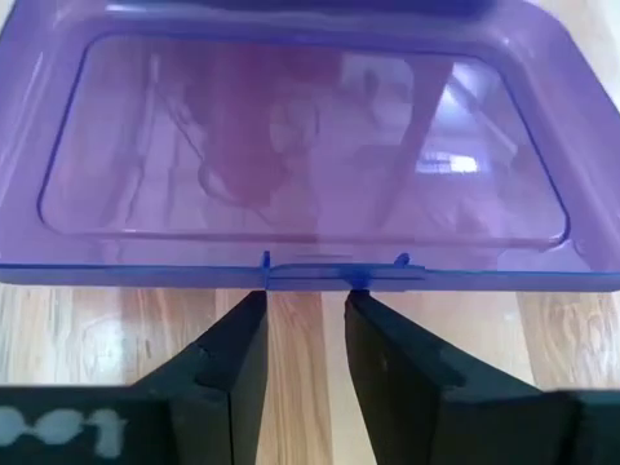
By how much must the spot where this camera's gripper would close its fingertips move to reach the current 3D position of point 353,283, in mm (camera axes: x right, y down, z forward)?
(12, -5, 14)

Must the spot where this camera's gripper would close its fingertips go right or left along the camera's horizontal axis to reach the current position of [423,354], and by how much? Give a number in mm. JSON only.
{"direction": "right", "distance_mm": 19}

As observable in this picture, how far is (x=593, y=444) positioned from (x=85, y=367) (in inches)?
6.24

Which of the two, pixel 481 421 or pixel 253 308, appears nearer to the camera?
pixel 481 421

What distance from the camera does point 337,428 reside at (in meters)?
0.16

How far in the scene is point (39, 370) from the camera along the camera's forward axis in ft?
0.48

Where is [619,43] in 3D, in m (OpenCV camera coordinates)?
(0.173, -0.107, 0.251)

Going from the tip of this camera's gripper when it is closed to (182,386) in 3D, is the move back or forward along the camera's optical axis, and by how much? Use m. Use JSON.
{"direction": "back", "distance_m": 0.052}

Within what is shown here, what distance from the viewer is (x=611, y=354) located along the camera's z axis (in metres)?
0.19

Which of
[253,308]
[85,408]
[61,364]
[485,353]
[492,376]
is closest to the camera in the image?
[85,408]

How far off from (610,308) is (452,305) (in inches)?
2.93

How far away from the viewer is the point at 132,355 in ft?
0.50

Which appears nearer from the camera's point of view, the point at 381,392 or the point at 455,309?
the point at 381,392

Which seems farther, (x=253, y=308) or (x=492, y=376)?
(x=253, y=308)

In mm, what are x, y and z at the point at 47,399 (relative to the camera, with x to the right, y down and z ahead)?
(-22, 14, 33)

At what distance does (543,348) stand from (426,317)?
2.06 inches

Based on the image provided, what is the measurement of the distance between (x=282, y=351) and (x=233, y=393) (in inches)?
4.35

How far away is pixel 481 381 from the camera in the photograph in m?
0.06

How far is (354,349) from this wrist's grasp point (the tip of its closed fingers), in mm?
18

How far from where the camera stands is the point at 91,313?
15.5 centimetres

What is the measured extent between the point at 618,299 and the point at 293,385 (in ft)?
0.50

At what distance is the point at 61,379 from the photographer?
0.481 ft

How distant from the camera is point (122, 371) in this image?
0.15 metres

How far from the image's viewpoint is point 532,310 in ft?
0.62

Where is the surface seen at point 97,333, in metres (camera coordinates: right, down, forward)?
(-0.082, 0.039, 0.153)

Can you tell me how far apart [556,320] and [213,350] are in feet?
0.57

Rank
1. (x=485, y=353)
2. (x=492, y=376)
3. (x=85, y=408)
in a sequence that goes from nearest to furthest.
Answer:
(x=85, y=408)
(x=492, y=376)
(x=485, y=353)
